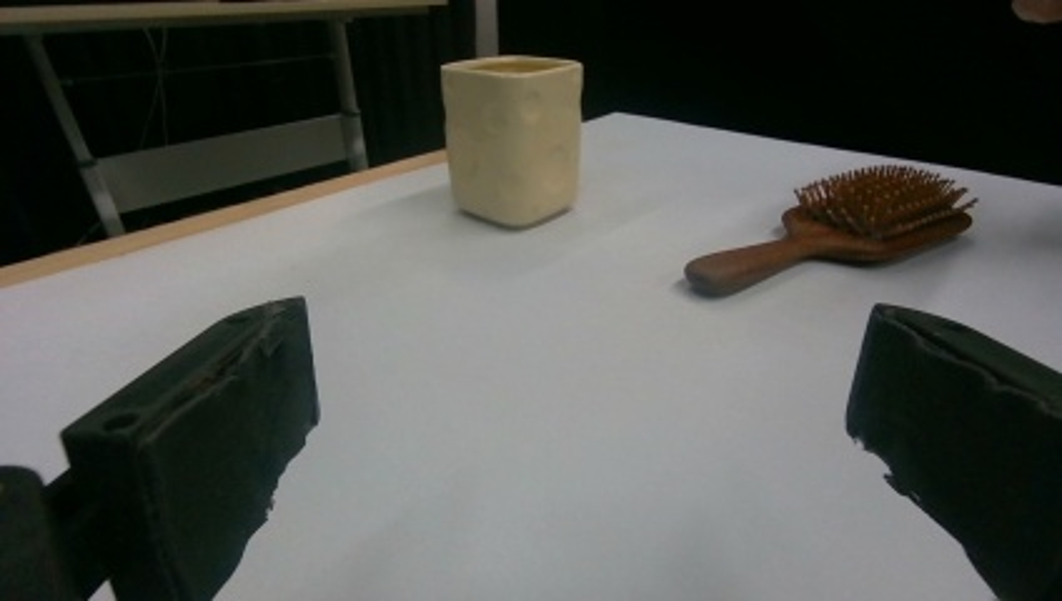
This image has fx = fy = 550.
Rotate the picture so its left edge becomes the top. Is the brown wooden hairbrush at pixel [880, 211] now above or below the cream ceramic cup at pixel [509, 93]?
Below.
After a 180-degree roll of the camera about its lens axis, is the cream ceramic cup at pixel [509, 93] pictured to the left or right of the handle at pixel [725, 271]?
Right.
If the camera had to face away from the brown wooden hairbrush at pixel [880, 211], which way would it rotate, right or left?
Left.
